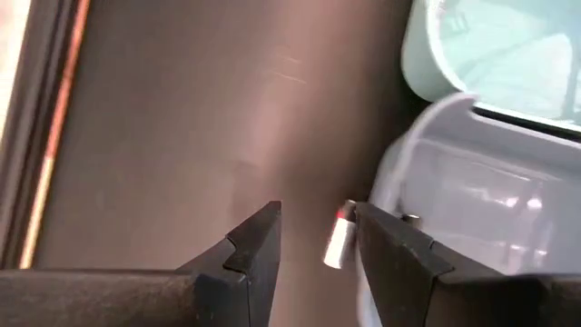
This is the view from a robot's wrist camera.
In the gripper's own coordinates, how far up or down is the small silvery battery at pixel <339, 242> from its approach axis? A rough figure will do. Don't use digits. -> Eight centimetres down
For alignment with the small silvery battery at pixel <339, 242>, would you move the gripper left or right? -> Right
Quick check: fingertips to the small silvery battery at pixel <339, 242>, along the approach axis, how far? A rough figure will do. Don't use digits. -> Ten centimetres
